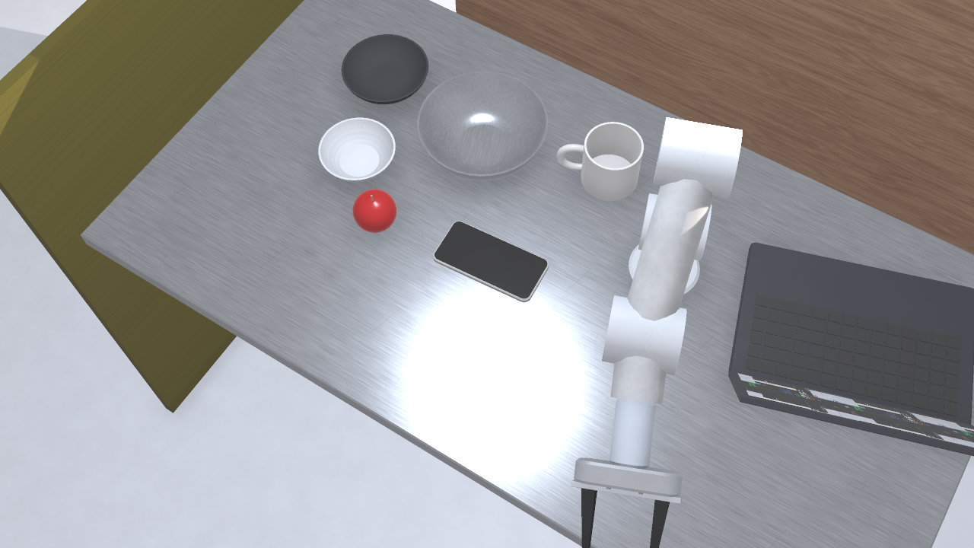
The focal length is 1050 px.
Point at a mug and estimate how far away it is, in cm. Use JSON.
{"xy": [610, 153], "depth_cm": 151.9}
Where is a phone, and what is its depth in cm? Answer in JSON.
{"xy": [491, 261], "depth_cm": 143.3}
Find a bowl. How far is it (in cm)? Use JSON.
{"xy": [385, 68], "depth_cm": 160.8}
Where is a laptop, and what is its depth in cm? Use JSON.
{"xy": [856, 347], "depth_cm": 135.4}
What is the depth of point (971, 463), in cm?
211.8
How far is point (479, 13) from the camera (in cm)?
219.1
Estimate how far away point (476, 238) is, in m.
1.451
